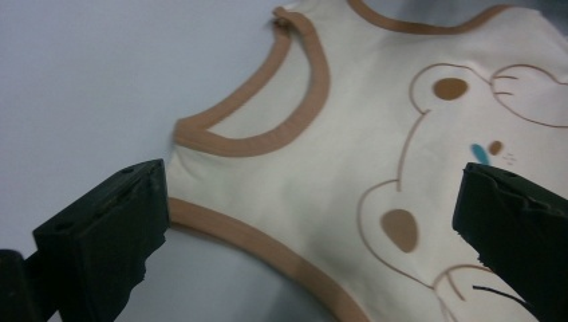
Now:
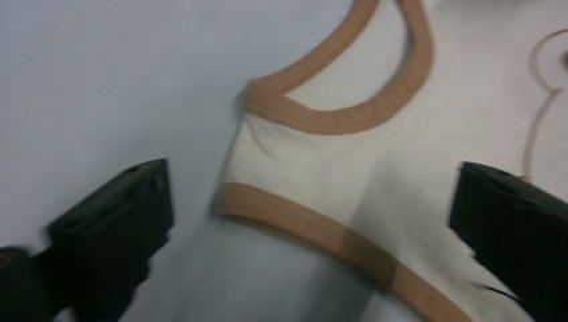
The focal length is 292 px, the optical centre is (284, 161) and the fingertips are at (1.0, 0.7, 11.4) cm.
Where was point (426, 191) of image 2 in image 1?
[318, 195]
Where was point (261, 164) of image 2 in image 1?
[186, 182]
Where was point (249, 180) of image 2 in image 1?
[176, 194]
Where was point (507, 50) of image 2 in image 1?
[391, 82]
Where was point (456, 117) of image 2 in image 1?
[345, 137]
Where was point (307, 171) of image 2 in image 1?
[222, 185]
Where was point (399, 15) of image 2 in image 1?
[307, 61]
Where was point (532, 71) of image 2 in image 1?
[410, 97]
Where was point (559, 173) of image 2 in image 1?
[424, 175]
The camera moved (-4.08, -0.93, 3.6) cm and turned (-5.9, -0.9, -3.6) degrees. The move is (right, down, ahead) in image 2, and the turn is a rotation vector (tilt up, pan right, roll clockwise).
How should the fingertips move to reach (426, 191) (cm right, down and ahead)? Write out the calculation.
Match in image 1: (318, 195)
Lens distortion: small
With the camera's turn undone = (318, 195) rotated by (5.9, 0.9, 3.6) degrees = (321, 167)
Shift in x = 321 - 426 = -105 px
Pixels from centre = 321 - 284 = 37 px
Depth = (focal length * move right - pixels from centre * move ahead) / shift = (292 * (-4.08) - 37 * 3.6) / (-105) = (-1191.36 - 133.2) / (-105) = -1324.56 / (-105) = 12.6 cm
Right of the camera = (x - centre x) * depth / focal length = (426 - 284) * 12.6 / 292 = 6.1 cm
Down from the camera = (y - centre y) * depth / focal length = (191 - 161) * 12.6 / 292 = 1.3 cm
From the fingertips = (right, down, depth) - fingertips = (6.1, 1.3, 12.6) - (1.0, 0.7, 11.4) = (5.1, 0.6, 1.2) cm
Would the fingertips close on that exact spot? no
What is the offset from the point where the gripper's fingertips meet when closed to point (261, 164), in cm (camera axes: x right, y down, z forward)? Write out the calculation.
Match in image 1: (186, 182)
Lens distortion: small
With the camera's turn undone = (186, 182) rotated by (5.9, 0.9, 3.6) degrees = (191, 146)
Shift in x = 191 - 261 = -70 px
Pixels from centre = 191 - 284 = -93 px
Depth = (focal length * move right - pixels from centre * move ahead) / shift = (292 * (-4.08) - (-93) * 3.6) / (-70) = (-1191.36 - (-334.8)) / (-70) = -856.56 / (-70) = 12.2 cm
Right of the camera = (x - centre x) * depth / focal length = (261 - 284) * 12.2 / 292 = -1.0 cm
Down from the camera = (y - centre y) * depth / focal length = (164 - 161) * 12.2 / 292 = 0.1 cm
From the fingertips = (right, down, depth) - fingertips = (-1.0, 0.1, 12.2) - (1.0, 0.7, 11.4) = (-2.0, -0.6, 0.8) cm
Would the fingertips close on that exact spot? maybe
